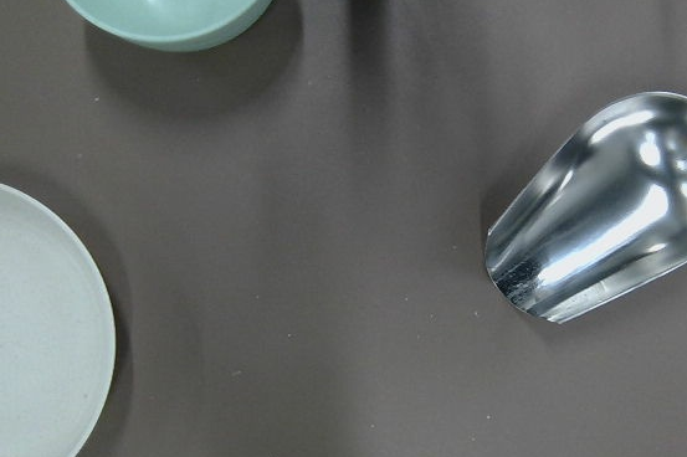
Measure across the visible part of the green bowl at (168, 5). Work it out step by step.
True span ~ 9.7 cm
Edges: (77, 13), (263, 13)
Span in the image = 263 - 77 = 186 px
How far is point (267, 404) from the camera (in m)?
0.350
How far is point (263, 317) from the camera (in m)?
0.352
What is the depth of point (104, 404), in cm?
35.0
